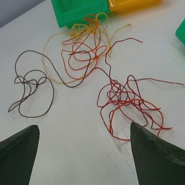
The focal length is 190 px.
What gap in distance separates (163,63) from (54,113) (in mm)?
206

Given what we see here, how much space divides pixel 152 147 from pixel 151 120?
18.9 cm

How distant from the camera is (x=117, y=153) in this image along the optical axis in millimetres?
262

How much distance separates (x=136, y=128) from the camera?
5.12 inches

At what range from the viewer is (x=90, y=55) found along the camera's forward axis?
0.396m

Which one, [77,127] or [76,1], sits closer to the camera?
[77,127]

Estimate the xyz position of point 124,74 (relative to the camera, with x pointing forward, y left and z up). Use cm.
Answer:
(34.1, -5.6, 3.1)

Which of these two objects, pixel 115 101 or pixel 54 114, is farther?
pixel 54 114

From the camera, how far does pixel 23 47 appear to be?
495mm

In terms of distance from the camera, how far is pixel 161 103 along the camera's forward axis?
0.286 metres

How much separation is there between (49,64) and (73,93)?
0.365ft

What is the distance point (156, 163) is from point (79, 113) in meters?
0.239

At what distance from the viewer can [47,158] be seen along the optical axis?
291 millimetres

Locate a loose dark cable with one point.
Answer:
(32, 87)

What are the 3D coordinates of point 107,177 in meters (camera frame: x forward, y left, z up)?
(0.248, -0.019, -0.112)

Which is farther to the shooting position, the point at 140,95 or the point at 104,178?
the point at 140,95

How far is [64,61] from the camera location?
1.341 feet

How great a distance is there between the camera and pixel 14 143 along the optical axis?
100mm
